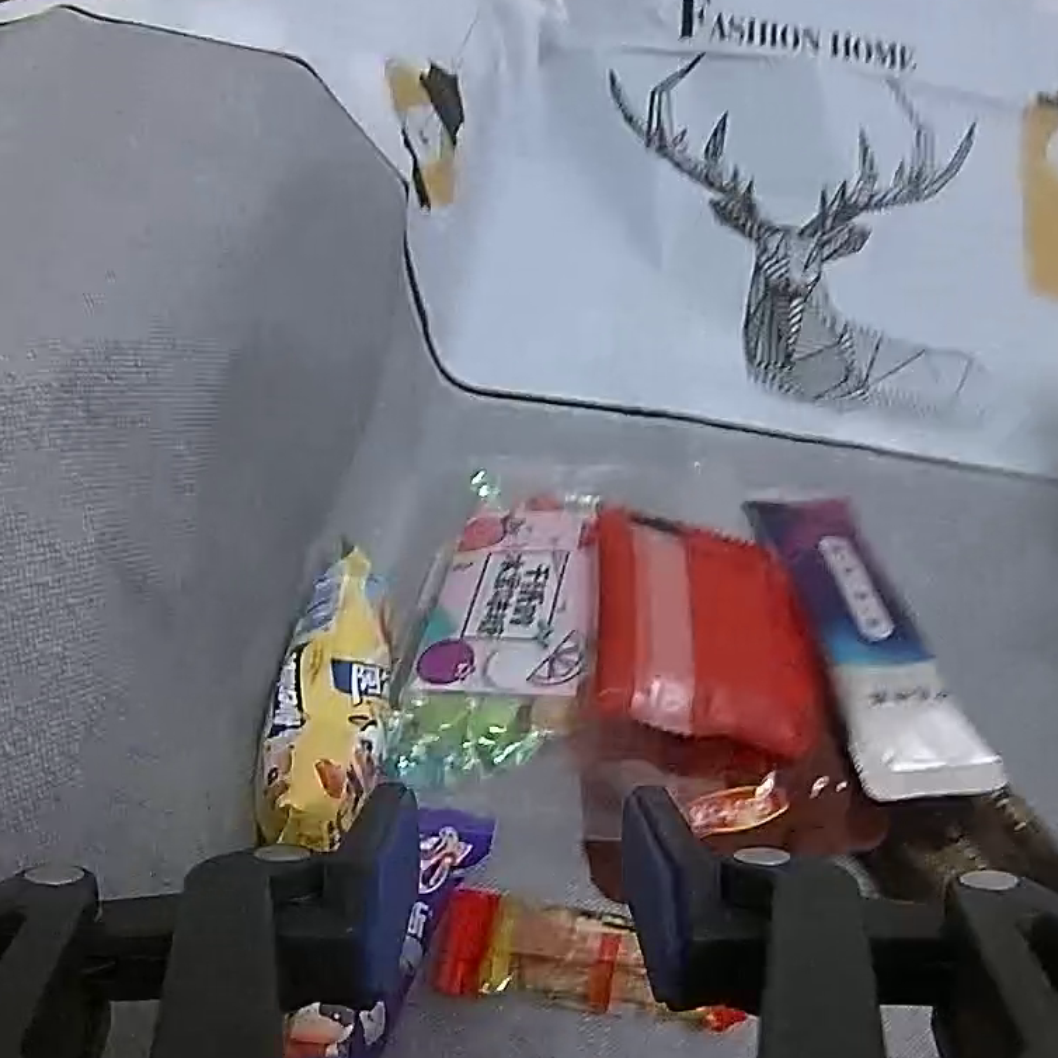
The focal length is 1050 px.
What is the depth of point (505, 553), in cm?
32.0
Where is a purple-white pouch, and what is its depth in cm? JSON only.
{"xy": [879, 660], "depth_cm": 28.7}
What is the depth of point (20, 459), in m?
0.170
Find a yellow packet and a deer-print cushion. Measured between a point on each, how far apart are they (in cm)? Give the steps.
Yellow packet: at (324, 702), depth ≈ 26.5 cm
Deer-print cushion: at (808, 253), depth ≈ 47.5 cm
Difference across the image ≈ 26.3 cm
Depth difference = 47.5 - 26.5 = 21.0 cm
Straight-line distance = sqrt(difference across the image^2 + depth difference^2) = sqrt(26.3^2 + 21.0^2) = 33.7 cm
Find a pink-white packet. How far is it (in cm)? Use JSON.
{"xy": [507, 611], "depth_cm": 30.0}
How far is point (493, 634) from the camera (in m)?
0.295
